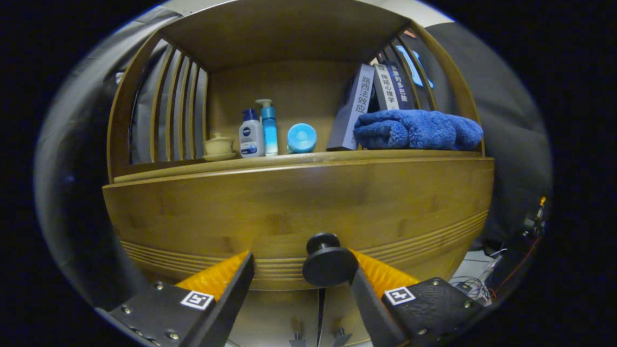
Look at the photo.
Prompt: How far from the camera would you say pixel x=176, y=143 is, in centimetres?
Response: Approx. 30.5 cm.

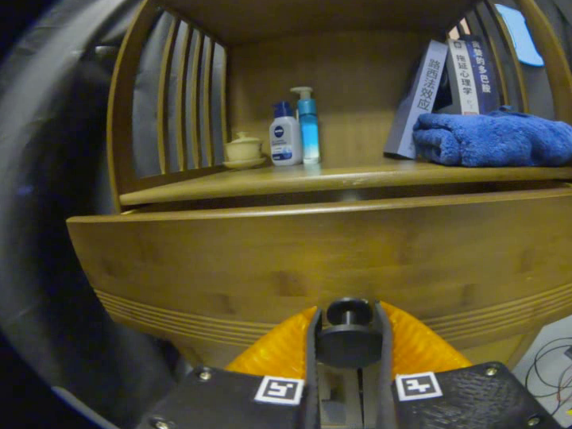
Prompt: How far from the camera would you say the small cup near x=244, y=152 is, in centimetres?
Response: Approx. 48.1 cm.

